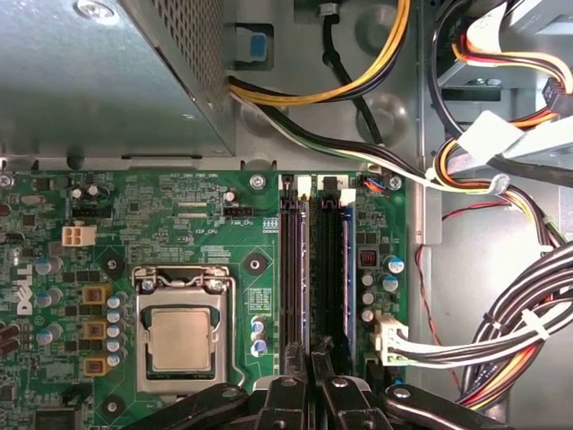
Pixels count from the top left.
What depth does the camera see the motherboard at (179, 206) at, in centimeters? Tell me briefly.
It's 18.7 cm away.
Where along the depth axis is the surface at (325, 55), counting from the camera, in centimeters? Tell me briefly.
The camera is 19.9 cm from the surface at (325, 55).
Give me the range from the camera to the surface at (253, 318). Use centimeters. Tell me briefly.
I'd say 18.6 cm.
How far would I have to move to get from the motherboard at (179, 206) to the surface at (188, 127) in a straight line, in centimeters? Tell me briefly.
Estimated: 6.2 cm.
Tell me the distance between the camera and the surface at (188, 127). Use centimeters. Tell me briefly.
13.5 cm.
